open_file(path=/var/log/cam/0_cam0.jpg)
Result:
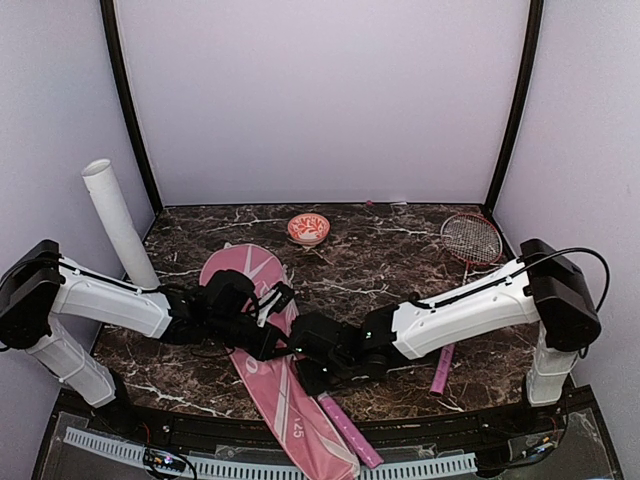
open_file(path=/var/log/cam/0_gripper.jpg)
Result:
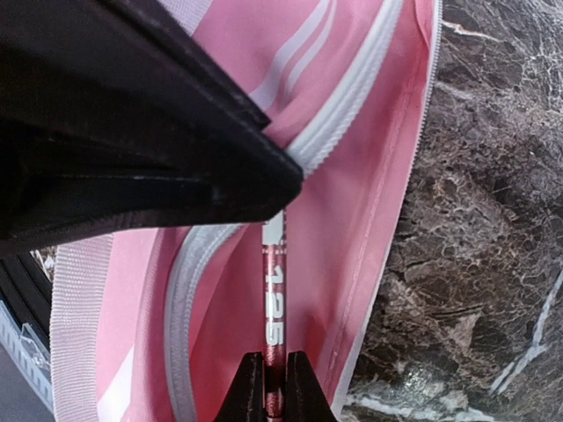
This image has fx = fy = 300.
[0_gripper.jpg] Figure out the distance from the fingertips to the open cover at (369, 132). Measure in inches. 3.6
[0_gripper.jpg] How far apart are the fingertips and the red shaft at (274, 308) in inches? 1.2
